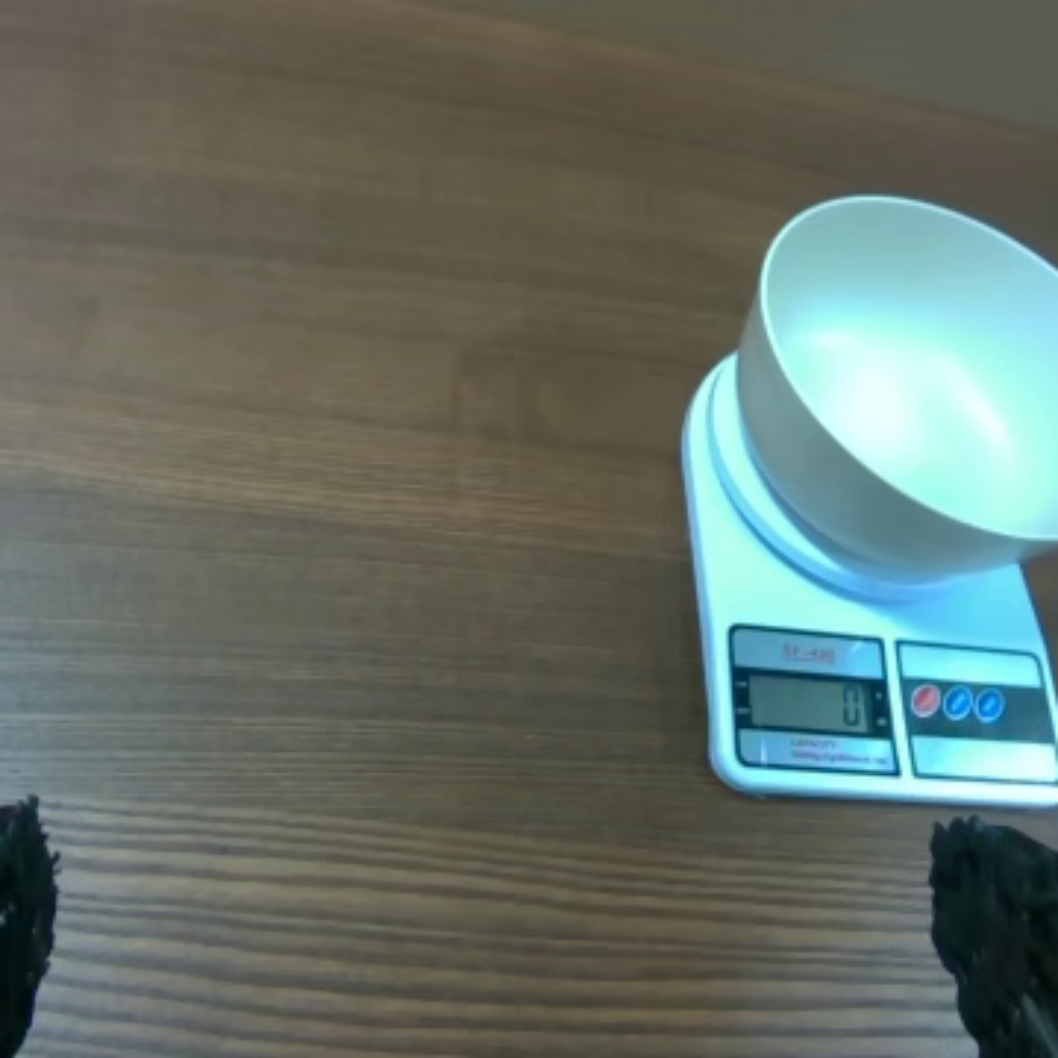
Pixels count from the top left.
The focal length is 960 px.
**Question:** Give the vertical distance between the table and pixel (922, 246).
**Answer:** Measured up from the table, pixel (922, 246) is at 9.1 cm.

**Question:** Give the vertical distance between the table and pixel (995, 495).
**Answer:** Measured up from the table, pixel (995, 495) is at 4.6 cm.

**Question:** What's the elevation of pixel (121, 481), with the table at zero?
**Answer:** Pixel (121, 481) is 0.0 cm above the table.

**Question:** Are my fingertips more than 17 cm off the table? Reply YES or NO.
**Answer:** YES

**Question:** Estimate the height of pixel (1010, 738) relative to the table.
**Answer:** Measured up from the table, pixel (1010, 738) is at 1.7 cm.

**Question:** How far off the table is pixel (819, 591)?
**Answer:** Measured up from the table, pixel (819, 591) is at 2.3 cm.

